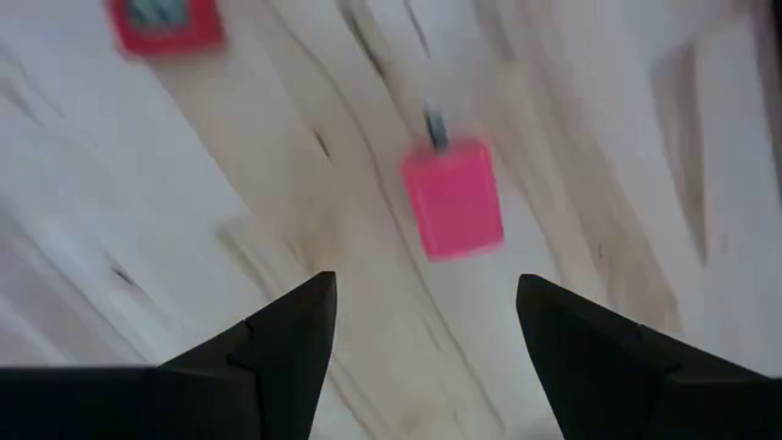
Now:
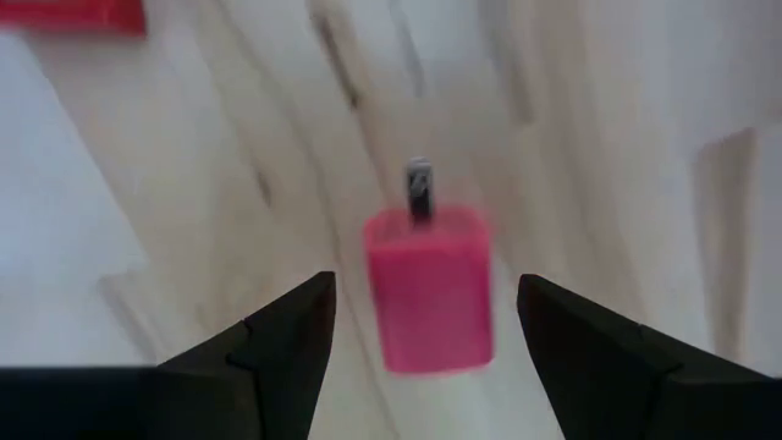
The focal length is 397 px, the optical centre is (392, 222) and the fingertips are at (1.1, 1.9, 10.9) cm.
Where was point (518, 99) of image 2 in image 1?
[502, 48]
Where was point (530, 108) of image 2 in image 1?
[512, 53]
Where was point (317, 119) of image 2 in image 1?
[354, 87]
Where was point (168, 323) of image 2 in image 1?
[269, 255]
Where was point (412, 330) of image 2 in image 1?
[443, 225]
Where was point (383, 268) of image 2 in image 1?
[416, 187]
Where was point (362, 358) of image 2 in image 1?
[407, 257]
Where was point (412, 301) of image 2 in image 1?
[441, 206]
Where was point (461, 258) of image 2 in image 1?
[473, 172]
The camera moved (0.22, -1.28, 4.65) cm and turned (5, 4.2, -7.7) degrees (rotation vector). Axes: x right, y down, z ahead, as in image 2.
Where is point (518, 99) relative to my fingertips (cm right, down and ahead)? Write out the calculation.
In image 1: (502, 48)
Lens distortion: small
With the camera's turn undone = (502, 48) rotated by (-5, -4.2, 7.7) degrees = (487, 104)
Disparity in x = 487 − 518 = -31 px
Pixels from centre = 487 − 392 = 95 px
Depth = (focal length × move right − pixels from centre × move ahead) / disparity = (397 × 0.22 − 95 × 4.65) / (-31) = (87.34 − 441.75) / (-31) = -354.41 / (-31) = 11.4 cm
Right of the camera = (x − centre x) × depth / focal length = (518 − 392) × 11.4 / 397 = 3.6 cm
Down from the camera = (y − centre y) × depth / focal length = (99 − 222) × 11.4 / 397 = -3.5 cm
From the fingertips = (right, down, depth) − fingertips = (3.6, -3.5, 11.4) − (1.1, 1.9, 10.9) = (2.5, -5.4, 0.5) cm
Between the fingers? no
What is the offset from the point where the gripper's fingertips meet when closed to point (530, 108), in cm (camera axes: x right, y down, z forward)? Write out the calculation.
In image 1: (512, 53)
Lens distortion: small
With the camera's turn undone = (512, 53) rotated by (-5, -4.2, 7.7) degrees = (496, 110)
Disparity in x = 496 − 530 = -34 px
Pixels from centre = 496 − 392 = 104 px
Depth = (focal length × move right − pixels from centre × move ahead) / disparity = (397 × 0.22 − 104 × 4.65) / (-34) = (87.34 − 483.6) / (-34) = -396.26 / (-34) = 11.7 cm
Right of the camera = (x − centre x) × depth / focal length = (530 − 392) × 11.7 / 397 = 4.1 cm
Down from the camera = (y − centre y) × depth / focal length = (108 − 222) × 11.7 / 397 = -3.4 cm
From the fingertips = (right, down, depth) − fingertips = (4.1, -3.4, 11.7) − (1.1, 1.9, 10.9) = (3.0, -5.3, 0.8) cm
Between the fingers? no
